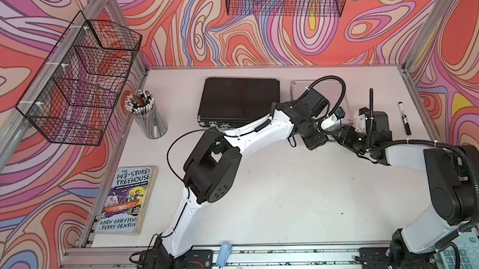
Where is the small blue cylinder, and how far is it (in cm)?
(225, 249), 74.1 cm
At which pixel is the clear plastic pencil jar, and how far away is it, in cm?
(140, 102), 91.1 cm
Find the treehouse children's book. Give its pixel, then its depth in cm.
(130, 196), 83.9 cm
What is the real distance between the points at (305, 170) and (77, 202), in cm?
70.7
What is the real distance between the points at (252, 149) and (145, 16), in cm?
76.9
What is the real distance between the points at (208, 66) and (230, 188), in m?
0.772
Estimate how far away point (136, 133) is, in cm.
98.9
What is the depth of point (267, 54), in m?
1.214
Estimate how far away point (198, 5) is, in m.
1.034
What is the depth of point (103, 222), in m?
0.799
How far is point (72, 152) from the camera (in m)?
0.814
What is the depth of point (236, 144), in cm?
54.4
